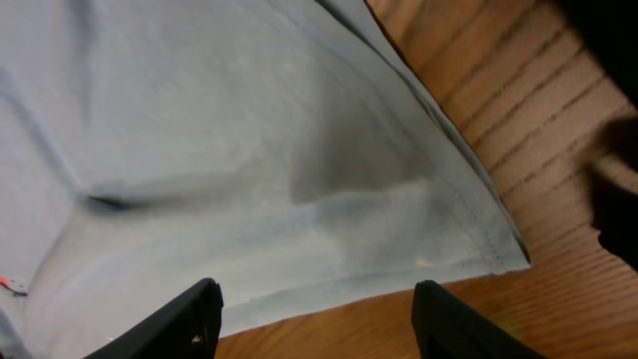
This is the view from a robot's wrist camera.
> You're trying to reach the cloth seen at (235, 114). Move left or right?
Left.
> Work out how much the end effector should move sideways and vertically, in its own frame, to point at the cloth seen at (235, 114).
It's 1.4in to the left and 1.5in up in the gripper's frame.
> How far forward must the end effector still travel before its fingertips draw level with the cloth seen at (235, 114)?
Close to 2.5in.
